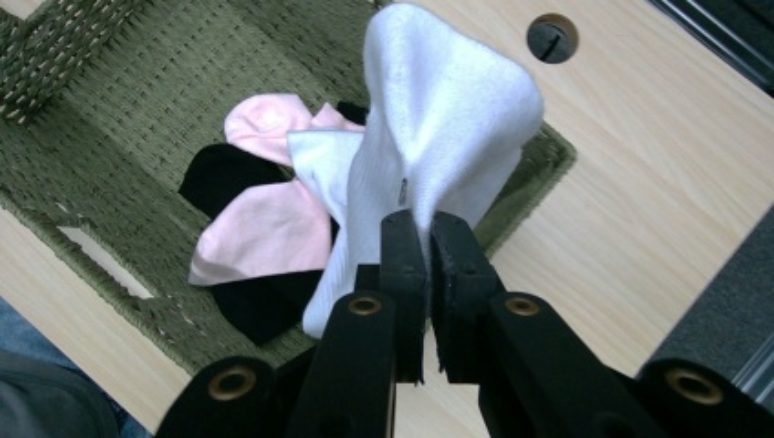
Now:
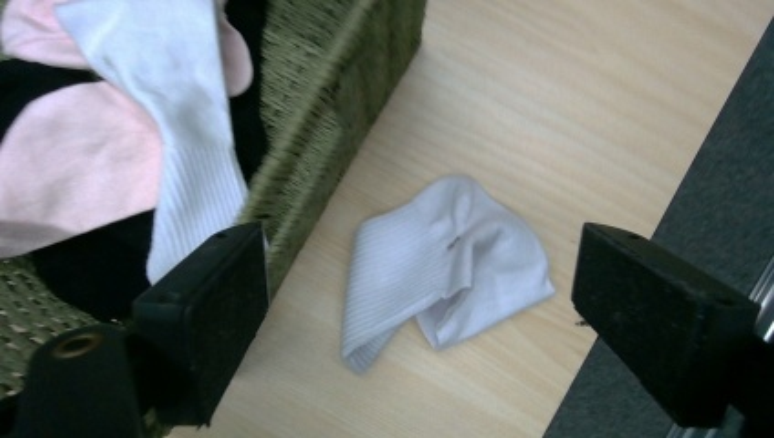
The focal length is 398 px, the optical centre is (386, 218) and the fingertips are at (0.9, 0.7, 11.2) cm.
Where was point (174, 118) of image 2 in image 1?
[349, 225]
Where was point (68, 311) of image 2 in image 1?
[236, 333]
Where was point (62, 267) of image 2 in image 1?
[234, 300]
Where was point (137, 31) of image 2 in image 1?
[336, 161]
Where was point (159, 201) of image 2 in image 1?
[327, 275]
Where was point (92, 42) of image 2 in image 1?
[303, 159]
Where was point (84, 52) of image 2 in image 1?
[295, 162]
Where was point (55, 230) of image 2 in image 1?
[237, 273]
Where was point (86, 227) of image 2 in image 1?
[257, 274]
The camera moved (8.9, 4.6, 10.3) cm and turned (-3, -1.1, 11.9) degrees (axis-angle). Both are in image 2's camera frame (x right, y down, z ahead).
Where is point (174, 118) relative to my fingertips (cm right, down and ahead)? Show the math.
In image 1: (349, 225)
Lens distortion: small
Without the rotation = (349, 225) rotated by (3, 1.1, -11.9) degrees = (357, 211)
Disparity in x = 357 - 174 = 183 px
Pixels from centre = 357 - 386 = -29 px
Depth = (focal length * move right - pixels from centre * move ahead) / disparity = (398 * 8.9 - (-29) * 10.3) / 183 = (3542.2 - (-298.7)) / 183 = 3840.9 / 183 = 21.0 cm
Right of the camera = (x - centre x) * depth / focal length = (174 - 386) * 21.0 / 398 = -11.2 cm
Down from the camera = (y - centre y) * depth / focal length = (118 - 218) * 21.0 / 398 = -5.3 cm
From the fingertips = (right, down, depth) - fingertips = (-11.2, -5.3, 21.0) - (0.9, 0.7, 11.2) = (-12.1, -6.0, 9.8) cm
Between the fingers? no
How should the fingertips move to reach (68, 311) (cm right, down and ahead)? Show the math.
In image 1: (236, 333)
Lens distortion: small
Without the rotation = (236, 333) rotated by (3, 1.1, -11.9) degrees = (271, 337)
Disparity in x = 271 - 68 = 203 px
Pixels from centre = 271 - 386 = -115 px
Depth = (focal length * move right - pixels from centre * move ahead) / disparity = (398 * 8.9 - (-115) * 10.3) / 203 = (3542.2 - (-1184.5)) / 203 = 4726.7 / 203 = 23.3 cm
Right of the camera ~ -18.8 cm
Down from the camera ~ 5.5 cm
From the fingertips = (right, down, depth) - fingertips = (-18.8, 5.5, 23.3) - (0.9, 0.7, 11.2) = (-19.7, 4.8, 12.1) cm
Between the fingers? no
